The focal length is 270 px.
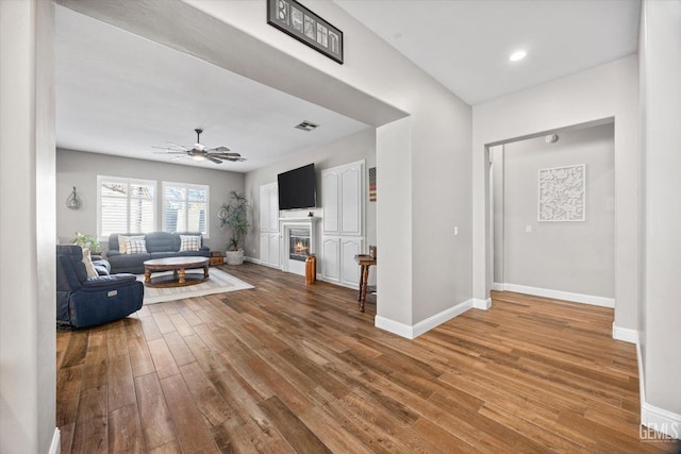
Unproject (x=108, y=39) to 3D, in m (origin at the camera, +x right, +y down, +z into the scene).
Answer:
(-2.11, -1.70, 2.43)

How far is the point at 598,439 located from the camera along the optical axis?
1.43 meters

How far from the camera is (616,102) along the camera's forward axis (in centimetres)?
269

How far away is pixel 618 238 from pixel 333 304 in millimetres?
3253

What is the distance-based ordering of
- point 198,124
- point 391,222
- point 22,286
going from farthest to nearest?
point 198,124 > point 391,222 > point 22,286

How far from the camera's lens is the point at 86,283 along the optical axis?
300 centimetres

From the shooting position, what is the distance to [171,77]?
3043 mm

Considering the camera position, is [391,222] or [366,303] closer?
[391,222]

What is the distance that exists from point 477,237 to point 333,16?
121 inches

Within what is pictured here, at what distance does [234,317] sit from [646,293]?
3619mm

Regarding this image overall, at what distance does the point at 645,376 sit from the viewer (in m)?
1.60

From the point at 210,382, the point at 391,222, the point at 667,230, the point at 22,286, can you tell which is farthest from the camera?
the point at 391,222

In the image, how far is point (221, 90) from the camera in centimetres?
336

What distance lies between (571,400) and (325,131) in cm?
458

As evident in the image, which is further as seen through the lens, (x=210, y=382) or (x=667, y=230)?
(x=210, y=382)

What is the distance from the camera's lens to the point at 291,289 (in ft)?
15.5

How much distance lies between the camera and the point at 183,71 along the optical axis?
2934 mm

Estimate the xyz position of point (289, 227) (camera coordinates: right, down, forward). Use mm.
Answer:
(-1206, 0, 6398)

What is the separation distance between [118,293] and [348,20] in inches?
149

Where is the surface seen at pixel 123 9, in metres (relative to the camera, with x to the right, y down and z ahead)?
(-1.11, -1.11, 1.37)

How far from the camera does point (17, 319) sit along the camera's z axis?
986 mm

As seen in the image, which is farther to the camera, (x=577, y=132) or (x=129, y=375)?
(x=577, y=132)

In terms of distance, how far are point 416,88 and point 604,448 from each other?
3010 millimetres
